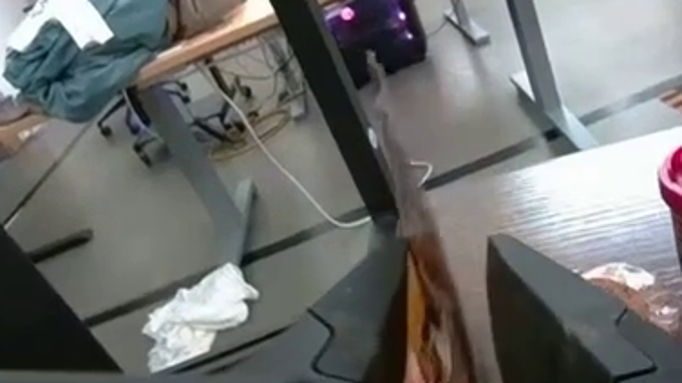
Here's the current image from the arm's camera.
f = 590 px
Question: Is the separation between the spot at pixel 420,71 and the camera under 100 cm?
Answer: nope

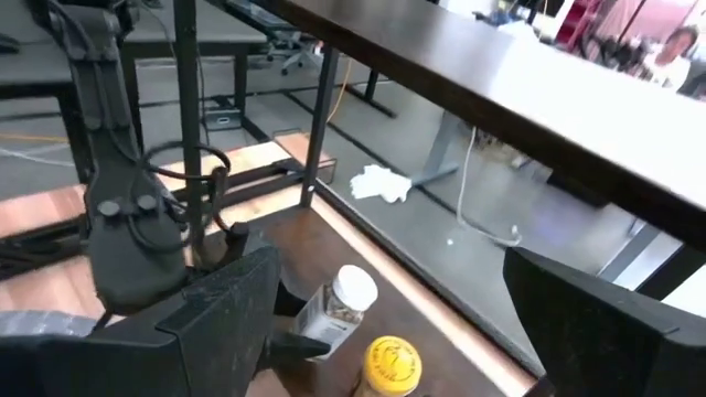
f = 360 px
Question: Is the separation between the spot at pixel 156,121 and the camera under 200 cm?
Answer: nope

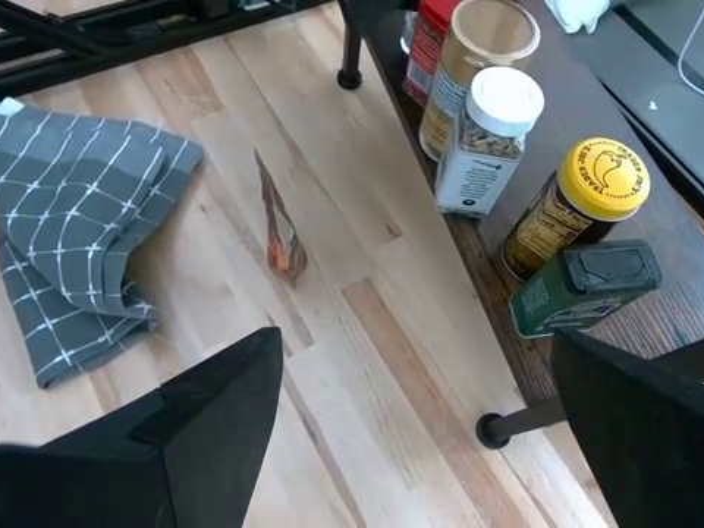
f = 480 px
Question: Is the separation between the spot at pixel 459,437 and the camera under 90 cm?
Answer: yep

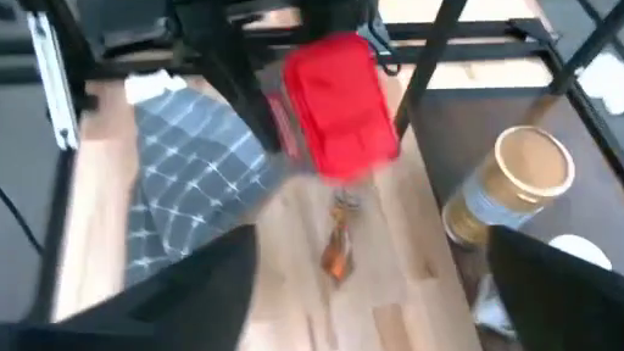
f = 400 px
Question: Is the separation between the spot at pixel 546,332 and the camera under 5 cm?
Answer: nope

